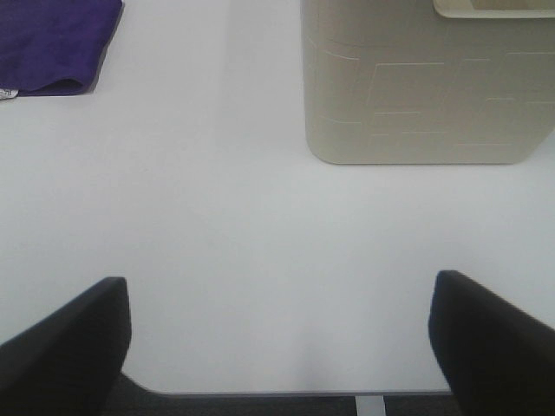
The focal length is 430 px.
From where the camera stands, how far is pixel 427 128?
362 mm

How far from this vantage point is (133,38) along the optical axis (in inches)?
19.99

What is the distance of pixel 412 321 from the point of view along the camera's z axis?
33.5cm

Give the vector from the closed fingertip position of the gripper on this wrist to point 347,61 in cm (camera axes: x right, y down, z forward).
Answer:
(4.7, -12.1, 17.7)

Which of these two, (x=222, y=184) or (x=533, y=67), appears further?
(x=222, y=184)

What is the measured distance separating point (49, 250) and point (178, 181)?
11.9 centimetres

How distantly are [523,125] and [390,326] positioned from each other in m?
0.195

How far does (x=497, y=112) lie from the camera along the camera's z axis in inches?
13.47

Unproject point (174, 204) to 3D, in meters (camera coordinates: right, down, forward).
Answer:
(-0.092, 0.011, 0.388)

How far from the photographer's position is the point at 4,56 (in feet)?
1.555

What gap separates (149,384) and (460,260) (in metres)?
0.261

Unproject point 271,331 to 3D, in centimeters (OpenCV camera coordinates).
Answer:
(-0.4, 10.5, 33.0)

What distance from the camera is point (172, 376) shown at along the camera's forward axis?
31.2 cm

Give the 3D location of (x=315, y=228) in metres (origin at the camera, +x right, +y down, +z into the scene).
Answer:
(0.033, 0.031, 0.377)

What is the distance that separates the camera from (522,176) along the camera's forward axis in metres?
0.408

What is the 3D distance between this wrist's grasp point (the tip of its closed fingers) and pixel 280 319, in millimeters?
224

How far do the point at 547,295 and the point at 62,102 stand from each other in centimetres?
48.3

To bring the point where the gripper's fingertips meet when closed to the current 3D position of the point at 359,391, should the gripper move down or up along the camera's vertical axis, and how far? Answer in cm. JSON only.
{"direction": "down", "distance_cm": 10.9}

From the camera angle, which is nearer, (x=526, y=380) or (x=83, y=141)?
(x=526, y=380)

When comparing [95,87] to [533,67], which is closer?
[533,67]

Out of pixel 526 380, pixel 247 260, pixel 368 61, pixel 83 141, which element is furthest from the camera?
pixel 83 141

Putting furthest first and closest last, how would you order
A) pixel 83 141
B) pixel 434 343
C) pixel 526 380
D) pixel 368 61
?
pixel 83 141, pixel 368 61, pixel 434 343, pixel 526 380

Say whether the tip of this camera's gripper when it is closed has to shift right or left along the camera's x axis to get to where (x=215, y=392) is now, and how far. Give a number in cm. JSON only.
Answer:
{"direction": "left", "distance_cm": 4.4}

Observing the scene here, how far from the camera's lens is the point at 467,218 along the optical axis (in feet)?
1.258

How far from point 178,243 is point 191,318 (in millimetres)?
65

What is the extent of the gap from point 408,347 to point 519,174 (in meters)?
0.203

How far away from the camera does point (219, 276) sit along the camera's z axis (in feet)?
1.158
